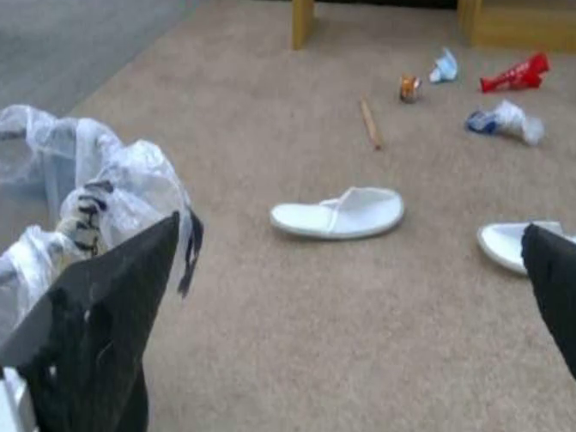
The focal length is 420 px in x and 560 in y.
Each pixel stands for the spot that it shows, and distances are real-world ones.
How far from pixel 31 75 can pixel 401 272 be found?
132.4 centimetres

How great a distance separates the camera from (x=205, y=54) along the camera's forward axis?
1539 mm

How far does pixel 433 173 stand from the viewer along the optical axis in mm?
925

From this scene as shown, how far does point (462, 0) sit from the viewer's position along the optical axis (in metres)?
1.782

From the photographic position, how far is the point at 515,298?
2.120 ft

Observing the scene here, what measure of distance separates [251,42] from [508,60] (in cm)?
93.7

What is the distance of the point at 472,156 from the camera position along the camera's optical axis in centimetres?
96.9

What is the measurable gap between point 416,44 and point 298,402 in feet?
4.360

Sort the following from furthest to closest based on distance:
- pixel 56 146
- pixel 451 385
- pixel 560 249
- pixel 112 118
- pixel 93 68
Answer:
pixel 93 68, pixel 112 118, pixel 451 385, pixel 56 146, pixel 560 249

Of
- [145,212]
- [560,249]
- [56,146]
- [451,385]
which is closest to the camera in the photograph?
[560,249]

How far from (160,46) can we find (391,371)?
136.6 cm

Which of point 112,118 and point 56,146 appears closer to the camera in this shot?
point 56,146

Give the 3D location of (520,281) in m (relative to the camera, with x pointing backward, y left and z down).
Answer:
(-0.676, -0.396, 0.083)

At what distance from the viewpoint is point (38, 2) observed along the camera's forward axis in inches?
85.19

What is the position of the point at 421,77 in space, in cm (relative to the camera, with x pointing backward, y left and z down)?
(-133.6, -43.5, -33.3)

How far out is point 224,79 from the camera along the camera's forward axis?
1359 millimetres

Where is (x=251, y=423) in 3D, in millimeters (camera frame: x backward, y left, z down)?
(-524, 43, 197)

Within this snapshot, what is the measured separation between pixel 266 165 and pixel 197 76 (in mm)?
537

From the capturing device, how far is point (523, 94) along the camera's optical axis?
4.016 feet

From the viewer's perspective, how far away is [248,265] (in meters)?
0.733

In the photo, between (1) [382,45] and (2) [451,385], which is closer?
(2) [451,385]

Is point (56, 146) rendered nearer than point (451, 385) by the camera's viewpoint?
Yes

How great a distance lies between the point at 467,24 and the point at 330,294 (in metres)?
1.345
